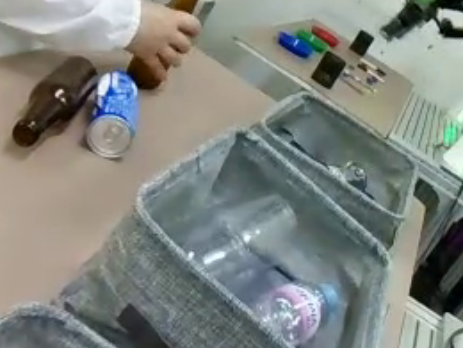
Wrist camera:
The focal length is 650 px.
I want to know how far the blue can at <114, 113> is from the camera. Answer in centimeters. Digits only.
69.2
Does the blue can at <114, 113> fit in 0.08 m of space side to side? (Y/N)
Y
